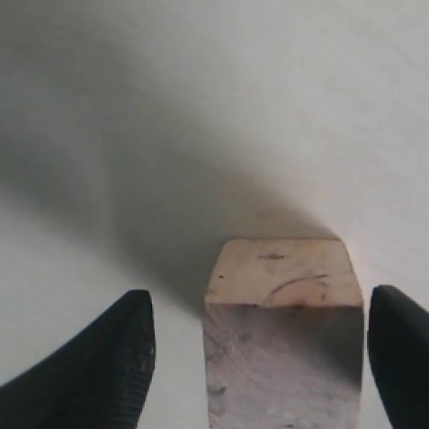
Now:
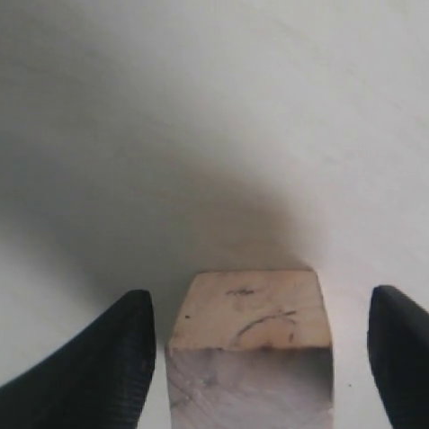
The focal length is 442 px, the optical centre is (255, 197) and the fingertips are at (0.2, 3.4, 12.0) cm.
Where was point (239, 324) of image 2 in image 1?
[272, 284]
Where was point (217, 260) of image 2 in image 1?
[247, 227]
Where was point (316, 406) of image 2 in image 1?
[346, 363]
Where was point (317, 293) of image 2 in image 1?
[345, 259]
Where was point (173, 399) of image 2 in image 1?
[208, 353]
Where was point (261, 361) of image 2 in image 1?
[293, 319]
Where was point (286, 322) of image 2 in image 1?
[317, 284]
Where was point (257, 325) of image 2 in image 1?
[290, 286]
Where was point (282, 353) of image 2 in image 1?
[314, 312]
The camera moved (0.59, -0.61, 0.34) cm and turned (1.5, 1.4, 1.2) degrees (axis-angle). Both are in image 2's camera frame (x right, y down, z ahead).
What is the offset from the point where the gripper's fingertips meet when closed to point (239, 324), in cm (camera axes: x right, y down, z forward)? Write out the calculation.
Same point in image 1: (272, 284)
Lens distortion: small
Corrected for the turn = (272, 284) rotated by (-1.5, -1.4, -1.2) degrees = (263, 296)
Disparity in y = 296 - 324 = -28 px
Pixels from centre = 296 - 197 = 99 px
Depth = (focal length · move down - pixels from centre · move ahead) / disparity = (442 · (-0.61) - 99 · 0.34) / (-28) = (-269.62 - 33.66) / (-28) = -303.28 / (-28) = 10.8 cm
Right of the camera = (x - centre x) · depth / focal length = (239 - 255) · 10.8 / 442 = -0.4 cm
Down from the camera = (y - centre y) · depth / focal length = (324 - 197) · 10.8 / 442 = 3.1 cm
Offset = (right, down, depth) - fingertips = (-0.4, 3.1, 10.8) - (0.2, 3.4, 12.0) = (-0.6, -0.3, -1.2) cm
Would the fingertips close on that exact spot? yes
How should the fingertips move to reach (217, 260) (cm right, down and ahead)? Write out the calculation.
Same point in image 1: (247, 227)
Lens distortion: small
Corrected for the turn = (247, 227) rotated by (-1.5, -1.4, -1.2) degrees = (237, 239)
Disparity in y = 239 - 260 = -21 px
Pixels from centre = 239 - 197 = 42 px
Depth = (focal length · move down - pixels from centre · move ahead) / disparity = (442 · (-0.61) - 42 · 0.34) / (-21) = (-269.62 - 14.28) / (-21) = -283.9 / (-21) = 13.5 cm
Right of the camera = (x - centre x) · depth / focal length = (217 - 255) · 13.5 / 442 = -1.2 cm
Down from the camera = (y - centre y) · depth / focal length = (260 - 197) · 13.5 / 442 = 1.9 cm
Offset = (right, down, depth) - fingertips = (-1.2, 1.9, 13.5) - (0.2, 3.4, 12.0) = (-1.4, -1.5, 1.5) cm
Would the fingertips close on that exact spot? no
